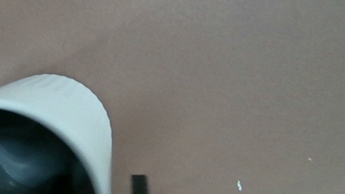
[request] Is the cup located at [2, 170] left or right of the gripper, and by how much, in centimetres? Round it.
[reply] left: 6 cm
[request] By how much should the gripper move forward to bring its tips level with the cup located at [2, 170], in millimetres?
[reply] 40 mm
